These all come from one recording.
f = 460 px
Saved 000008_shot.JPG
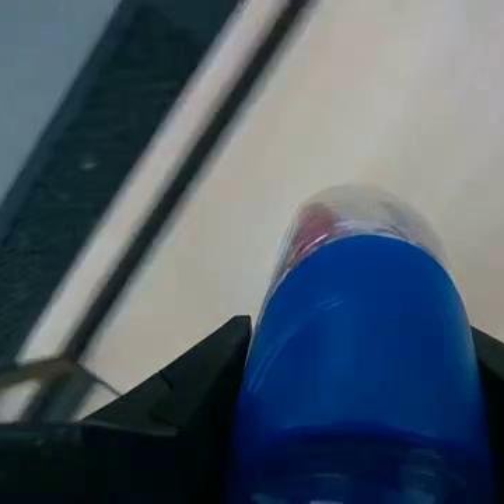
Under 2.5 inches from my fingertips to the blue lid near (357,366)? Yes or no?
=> yes
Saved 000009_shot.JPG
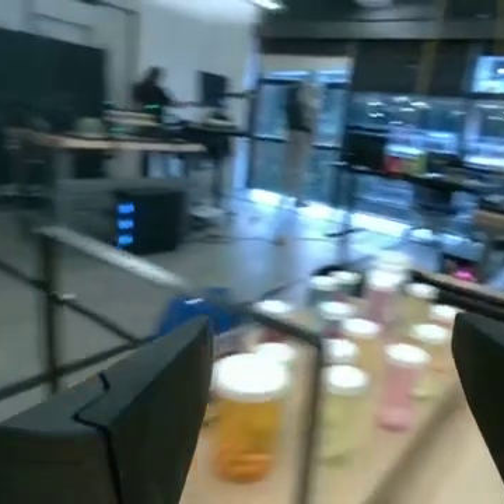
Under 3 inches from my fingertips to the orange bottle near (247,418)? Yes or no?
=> no
